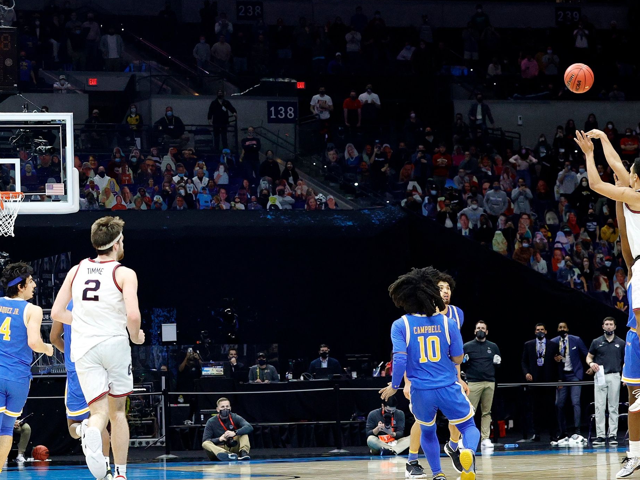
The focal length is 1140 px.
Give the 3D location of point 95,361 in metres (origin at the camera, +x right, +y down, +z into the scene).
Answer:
(-1.75, 0.94, 8.91)

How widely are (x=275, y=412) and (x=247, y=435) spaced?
178 cm

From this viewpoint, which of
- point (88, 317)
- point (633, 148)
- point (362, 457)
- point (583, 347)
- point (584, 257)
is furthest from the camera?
point (633, 148)

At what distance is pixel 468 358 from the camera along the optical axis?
1882 cm

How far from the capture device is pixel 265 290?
75.2ft

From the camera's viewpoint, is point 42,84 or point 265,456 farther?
point 42,84

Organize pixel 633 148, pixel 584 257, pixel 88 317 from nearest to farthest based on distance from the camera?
pixel 88 317
pixel 584 257
pixel 633 148

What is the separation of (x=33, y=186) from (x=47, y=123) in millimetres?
949

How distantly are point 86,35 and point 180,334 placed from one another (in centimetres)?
1071

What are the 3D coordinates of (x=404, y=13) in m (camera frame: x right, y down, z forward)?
(2.67, -7.12, 35.99)

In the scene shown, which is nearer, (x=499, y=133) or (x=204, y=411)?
(x=204, y=411)

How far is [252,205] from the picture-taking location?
75.8 ft

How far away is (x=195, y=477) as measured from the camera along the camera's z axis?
12.6 m

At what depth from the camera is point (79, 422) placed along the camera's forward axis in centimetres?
1003

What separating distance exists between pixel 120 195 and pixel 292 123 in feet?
18.5

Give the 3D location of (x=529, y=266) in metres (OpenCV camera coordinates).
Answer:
(4.25, 0.53, 23.16)

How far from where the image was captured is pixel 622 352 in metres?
19.3

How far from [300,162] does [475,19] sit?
11818 millimetres

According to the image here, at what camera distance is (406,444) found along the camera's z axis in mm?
17687

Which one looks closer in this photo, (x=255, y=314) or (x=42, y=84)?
(x=255, y=314)

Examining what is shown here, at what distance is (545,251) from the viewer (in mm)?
24020

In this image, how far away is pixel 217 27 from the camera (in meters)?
31.8

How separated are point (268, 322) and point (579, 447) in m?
7.20
